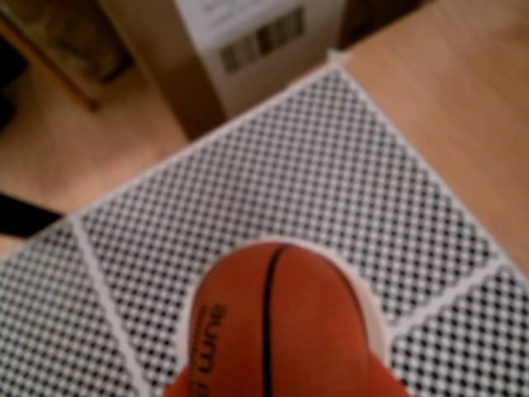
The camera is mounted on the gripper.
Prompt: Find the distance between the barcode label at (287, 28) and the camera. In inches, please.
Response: About 14.5 in

